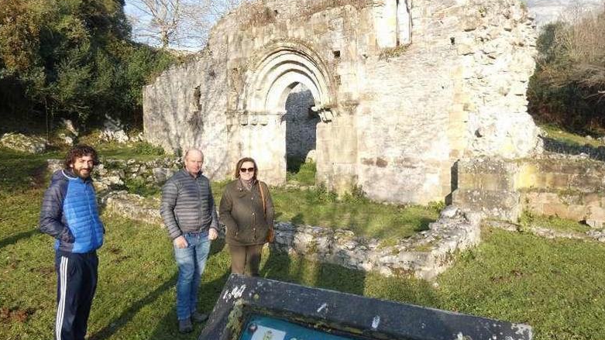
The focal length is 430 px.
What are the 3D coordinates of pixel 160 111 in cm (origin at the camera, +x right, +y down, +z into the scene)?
(-573, -238, 1734)

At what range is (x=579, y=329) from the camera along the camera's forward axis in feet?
12.8

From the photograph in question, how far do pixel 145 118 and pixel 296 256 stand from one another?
47.9 ft

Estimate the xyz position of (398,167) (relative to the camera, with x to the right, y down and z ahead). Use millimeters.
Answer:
(2130, -52, 9455)

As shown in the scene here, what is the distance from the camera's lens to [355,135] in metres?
9.91

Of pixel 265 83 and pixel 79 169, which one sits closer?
pixel 79 169

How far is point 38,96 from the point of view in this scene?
15403mm

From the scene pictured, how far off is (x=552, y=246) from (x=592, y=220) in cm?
156

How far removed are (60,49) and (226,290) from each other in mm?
17438

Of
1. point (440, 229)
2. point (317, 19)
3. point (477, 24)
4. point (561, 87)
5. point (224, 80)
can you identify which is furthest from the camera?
point (561, 87)

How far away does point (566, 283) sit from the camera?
4910 millimetres

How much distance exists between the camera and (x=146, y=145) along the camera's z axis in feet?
58.2

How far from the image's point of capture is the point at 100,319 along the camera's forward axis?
4373mm

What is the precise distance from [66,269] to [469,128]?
7.41 meters

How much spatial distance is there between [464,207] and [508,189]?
31.5 inches

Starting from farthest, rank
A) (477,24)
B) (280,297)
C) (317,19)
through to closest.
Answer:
(317,19) > (477,24) > (280,297)

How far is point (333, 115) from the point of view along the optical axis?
10064mm

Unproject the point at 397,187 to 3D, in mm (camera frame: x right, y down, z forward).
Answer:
(2106, 397, 9505)

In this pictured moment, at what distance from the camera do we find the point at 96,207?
11.9 ft

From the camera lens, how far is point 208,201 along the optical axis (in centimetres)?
416

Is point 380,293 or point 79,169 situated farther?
point 380,293

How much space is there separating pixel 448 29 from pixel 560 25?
24.2m

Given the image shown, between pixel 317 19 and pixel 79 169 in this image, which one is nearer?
pixel 79 169
